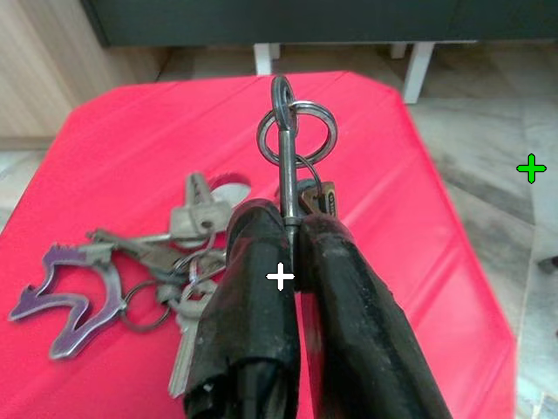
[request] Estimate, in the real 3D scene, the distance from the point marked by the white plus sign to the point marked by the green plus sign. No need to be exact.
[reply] 939 millimeters
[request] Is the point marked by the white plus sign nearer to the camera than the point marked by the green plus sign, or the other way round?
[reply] the point marked by the white plus sign
